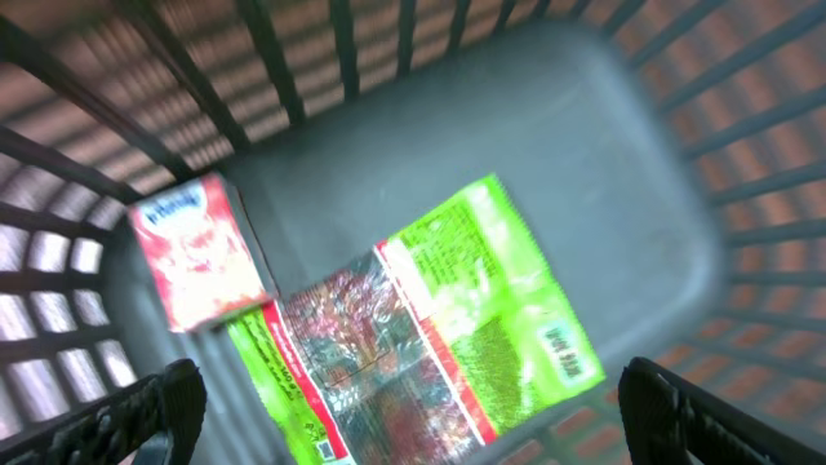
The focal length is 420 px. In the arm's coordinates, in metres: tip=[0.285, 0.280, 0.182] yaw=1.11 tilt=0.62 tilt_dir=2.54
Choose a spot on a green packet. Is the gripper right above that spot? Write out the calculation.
Green packet: pixel (408, 357)
Where the gripper would land: (385, 334)
Gap right in the picture ≈ 0.013 m
Gap up in the picture ≈ -0.013 m
Picture right, in the arm's axes = (cos(yaw), sin(yaw)) = (cos(1.11), sin(1.11)) = (0.445, 0.896)
Picture up, in the arm's axes = (-sin(yaw), cos(yaw)) = (-0.896, 0.445)
Move = gap right * picture right + gap up * picture up = 0.013 * (0.445, 0.896) + (-0.013) * (-0.896, 0.445) = (0.017, 0.006) m
Goal = tip + move = (0.285, 0.280) + (0.017, 0.006) = (0.302, 0.286) m
Length of the move = sqrt(0.017^2 + 0.006^2) = 0.018 m
Lined up (within 0.02 m)? 0.018 < 0.02, so yes
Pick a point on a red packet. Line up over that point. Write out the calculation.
Red packet: pixel (211, 278)
Where the gripper would land: (385, 334)
Gap right in the picture ≈ -0.094 m
Gap up in the picture ≈ 0.029 m
Picture right, in the arm's axes = (cos(yaw), sin(yaw)) = (cos(1.11), sin(1.11)) = (0.445, 0.896)
Picture up, in the arm's axes = (-sin(yaw), cos(yaw)) = (-0.896, 0.445)
Move = gap right * picture right + gap up * picture up = -0.094 * (0.445, 0.896) + 0.029 * (-0.896, 0.445) = (-0.068, -0.071) m
Goal = tip + move = (0.285, 0.280) + (-0.068, -0.071) = (0.217, 0.209) m
Length of the move = sqrt((-0.068)^2 + (-0.071)^2) = 0.098 m
Lined up before the move (within 0.02 m)? 0.098 >= 0.02, so no
